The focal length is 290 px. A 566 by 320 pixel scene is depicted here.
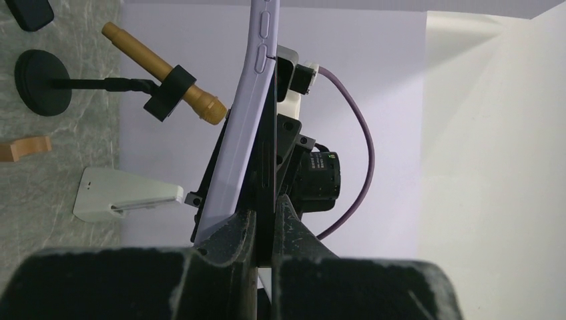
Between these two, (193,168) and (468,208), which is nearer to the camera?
(193,168)

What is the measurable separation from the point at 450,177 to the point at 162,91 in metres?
0.892

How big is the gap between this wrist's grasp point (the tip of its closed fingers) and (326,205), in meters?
0.199

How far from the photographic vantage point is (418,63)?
34.10 inches

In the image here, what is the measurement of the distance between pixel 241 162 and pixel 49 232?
1.877ft

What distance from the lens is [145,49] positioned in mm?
484

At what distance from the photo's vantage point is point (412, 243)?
0.927m

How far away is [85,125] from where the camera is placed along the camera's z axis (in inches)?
24.05

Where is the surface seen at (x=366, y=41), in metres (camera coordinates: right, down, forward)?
(0.248, -0.353, 0.840)

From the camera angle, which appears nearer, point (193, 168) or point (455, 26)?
point (193, 168)

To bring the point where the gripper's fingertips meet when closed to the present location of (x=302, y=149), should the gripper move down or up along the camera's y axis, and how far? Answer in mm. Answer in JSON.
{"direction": "up", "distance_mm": 29}

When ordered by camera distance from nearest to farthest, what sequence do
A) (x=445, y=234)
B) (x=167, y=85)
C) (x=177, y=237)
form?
1. (x=167, y=85)
2. (x=177, y=237)
3. (x=445, y=234)

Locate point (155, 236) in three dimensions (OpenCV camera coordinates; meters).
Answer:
(-0.354, 0.209, 0.803)

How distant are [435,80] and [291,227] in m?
0.967

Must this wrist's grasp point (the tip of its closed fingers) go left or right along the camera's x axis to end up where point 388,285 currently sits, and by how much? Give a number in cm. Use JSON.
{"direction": "right", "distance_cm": 1.8}

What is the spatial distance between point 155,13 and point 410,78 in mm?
767

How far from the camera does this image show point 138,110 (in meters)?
0.795

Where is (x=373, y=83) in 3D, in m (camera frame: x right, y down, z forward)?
(0.271, -0.233, 0.855)

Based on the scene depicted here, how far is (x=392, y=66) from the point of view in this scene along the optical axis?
0.856 meters

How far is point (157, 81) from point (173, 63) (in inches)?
2.81

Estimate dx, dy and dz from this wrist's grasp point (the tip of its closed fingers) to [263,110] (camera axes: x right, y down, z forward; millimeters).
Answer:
(-2, -39, -28)

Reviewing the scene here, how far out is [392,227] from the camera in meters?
0.911

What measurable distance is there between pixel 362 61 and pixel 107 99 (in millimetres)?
693

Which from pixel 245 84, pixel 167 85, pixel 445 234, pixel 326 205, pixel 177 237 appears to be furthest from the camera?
pixel 445 234

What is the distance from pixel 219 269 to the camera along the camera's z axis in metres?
0.044

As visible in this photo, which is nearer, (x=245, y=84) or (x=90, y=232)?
(x=245, y=84)

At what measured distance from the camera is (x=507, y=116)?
935 mm
